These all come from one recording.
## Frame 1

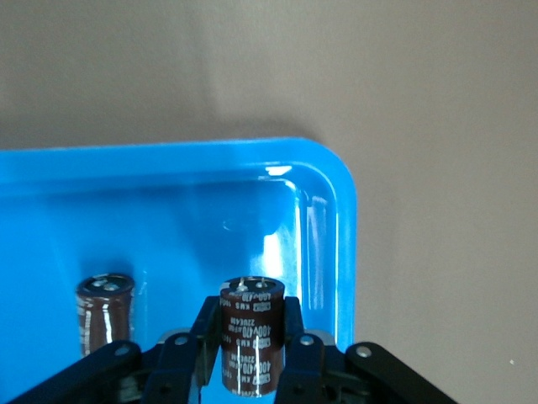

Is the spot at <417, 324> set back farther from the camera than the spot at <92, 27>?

Yep

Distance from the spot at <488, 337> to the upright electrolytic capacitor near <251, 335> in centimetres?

Around 22.3 cm

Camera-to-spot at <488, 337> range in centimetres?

Around 25.5 cm

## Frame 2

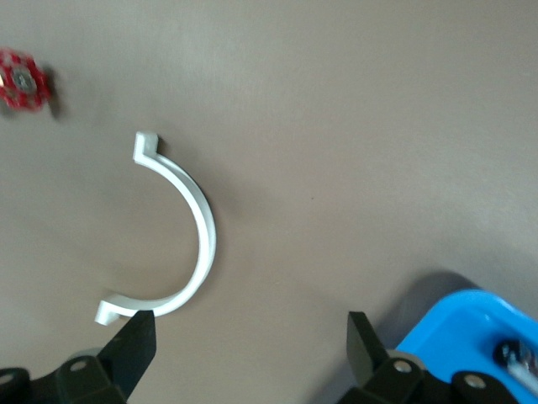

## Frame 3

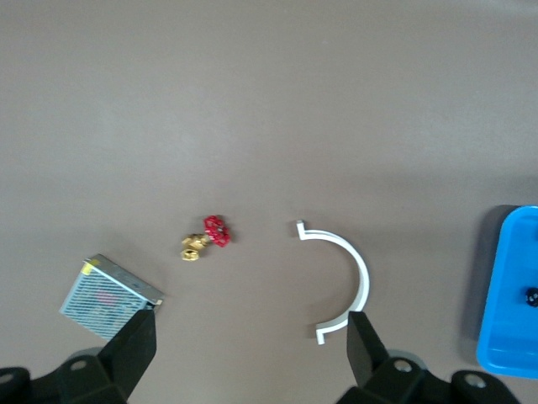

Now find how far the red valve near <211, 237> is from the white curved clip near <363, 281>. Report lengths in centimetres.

Around 23.8 cm

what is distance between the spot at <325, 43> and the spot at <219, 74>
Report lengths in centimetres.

Around 16.3 cm

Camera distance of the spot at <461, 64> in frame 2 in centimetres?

Around 26.3 cm

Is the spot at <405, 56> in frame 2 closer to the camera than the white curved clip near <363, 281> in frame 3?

Yep

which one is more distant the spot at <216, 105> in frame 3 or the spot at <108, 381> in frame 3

The spot at <216, 105> in frame 3

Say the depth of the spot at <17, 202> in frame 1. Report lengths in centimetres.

Around 17.6 cm

